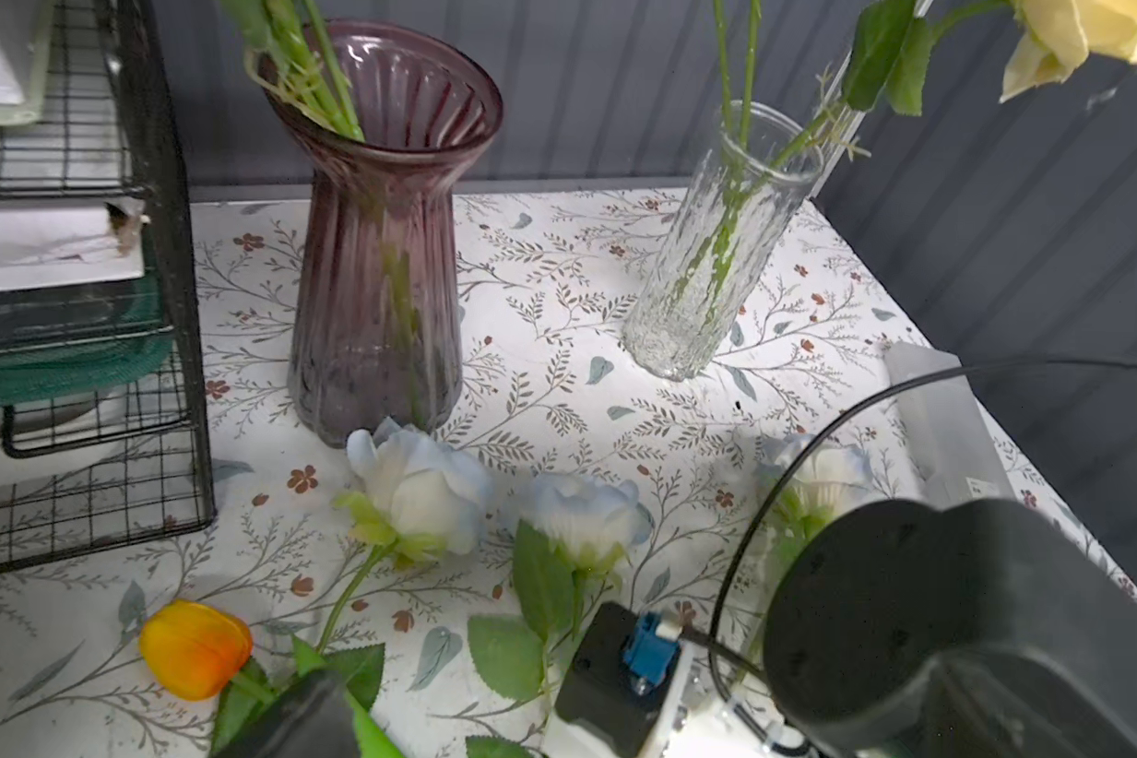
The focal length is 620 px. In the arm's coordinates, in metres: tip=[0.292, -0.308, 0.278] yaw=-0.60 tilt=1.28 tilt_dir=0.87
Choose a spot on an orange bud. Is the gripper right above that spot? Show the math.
Orange bud: at (193, 649)
Where the gripper would land: below the picture
Offset right in the picture: about -0.133 m
Offset up in the picture: about 0.075 m
Picture right, in the arm's axes = (cos(yaw), sin(yaw)) = (cos(-0.60), sin(-0.60)) = (0.825, -0.565)
Picture up, in the arm's axes = (-sin(yaw), cos(yaw)) = (0.565, 0.825)
Move = offset right * picture right + offset up * picture up = -0.133 * (0.825, -0.565) + 0.075 * (0.565, 0.825) = (-0.067, 0.137) m
Goal = tip + move = (0.292, -0.308) + (-0.067, 0.137) = (0.225, -0.171) m
Length of the move = sqrt((-0.067)^2 + 0.137^2) = 0.153 m
Lined up (within 0.02 m)? 0.153 >= 0.02, so no
